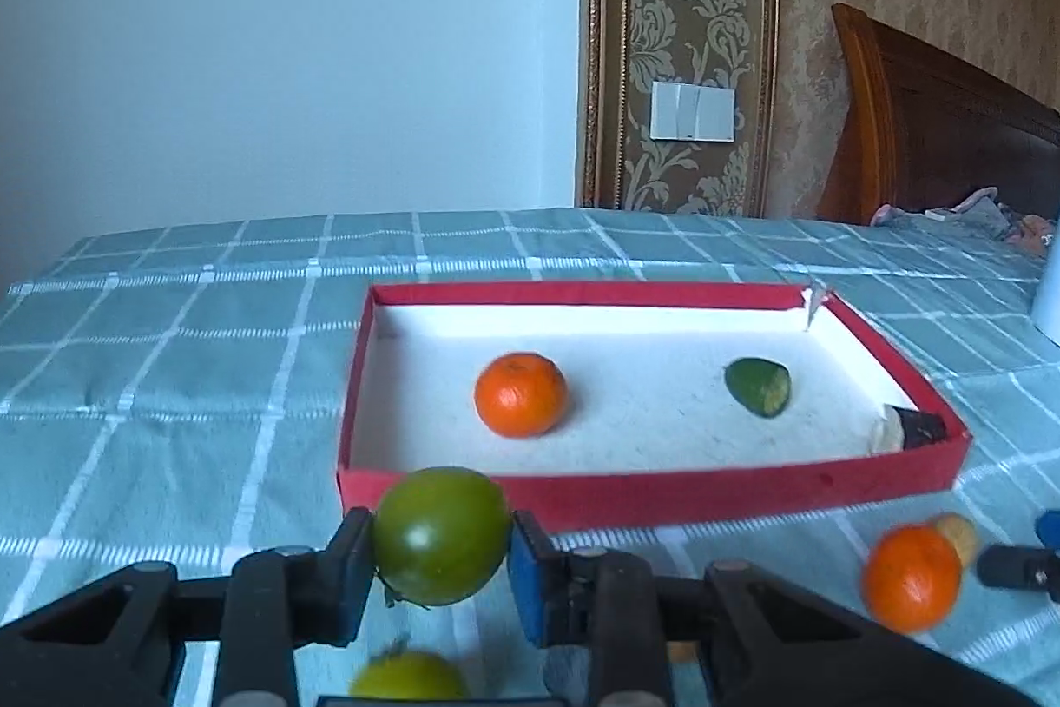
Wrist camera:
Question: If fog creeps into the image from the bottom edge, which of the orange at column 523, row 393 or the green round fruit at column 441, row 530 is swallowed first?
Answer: The green round fruit

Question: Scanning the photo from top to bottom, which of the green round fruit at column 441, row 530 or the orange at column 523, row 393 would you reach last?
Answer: The green round fruit

